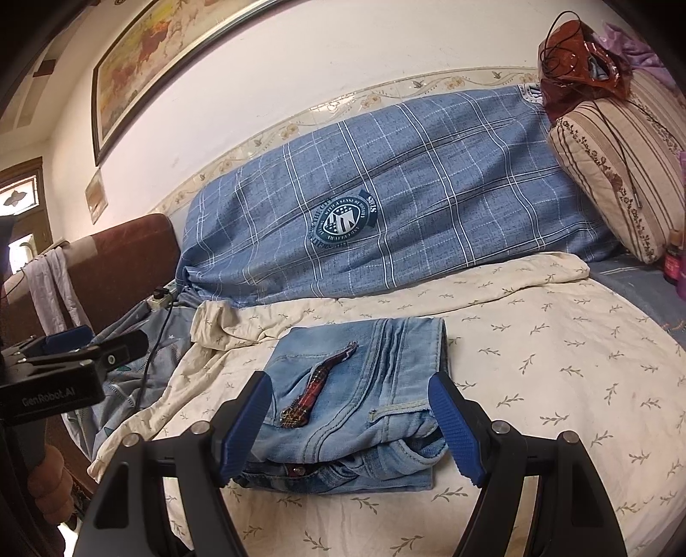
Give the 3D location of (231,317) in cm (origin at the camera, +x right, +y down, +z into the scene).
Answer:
(-27.0, 3.5, 56.7)

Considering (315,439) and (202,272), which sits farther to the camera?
(202,272)

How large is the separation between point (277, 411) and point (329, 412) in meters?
0.057

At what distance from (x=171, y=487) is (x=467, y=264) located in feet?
1.877

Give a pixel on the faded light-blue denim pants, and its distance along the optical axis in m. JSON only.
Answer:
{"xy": [356, 399], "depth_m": 0.224}

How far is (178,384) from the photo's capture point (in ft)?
1.358

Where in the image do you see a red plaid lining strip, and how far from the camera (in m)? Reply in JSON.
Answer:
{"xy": [317, 390], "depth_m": 0.237}

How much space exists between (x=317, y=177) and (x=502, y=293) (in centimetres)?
45.3

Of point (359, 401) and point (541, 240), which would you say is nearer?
point (359, 401)

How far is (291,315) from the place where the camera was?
55.7 cm

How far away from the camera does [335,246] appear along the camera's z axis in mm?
535

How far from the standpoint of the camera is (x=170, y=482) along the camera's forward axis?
0.216m

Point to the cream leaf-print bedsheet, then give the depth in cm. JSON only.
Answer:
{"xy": [558, 386], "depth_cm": 17.5}

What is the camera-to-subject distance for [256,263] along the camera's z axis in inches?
21.66

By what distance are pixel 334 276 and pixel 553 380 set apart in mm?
435

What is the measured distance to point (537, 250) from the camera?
39.7 centimetres

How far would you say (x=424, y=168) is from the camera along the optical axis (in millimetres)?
488

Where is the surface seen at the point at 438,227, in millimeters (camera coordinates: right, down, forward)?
(176, -144, 477)

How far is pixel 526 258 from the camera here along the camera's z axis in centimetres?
38.9

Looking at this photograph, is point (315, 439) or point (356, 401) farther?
point (356, 401)
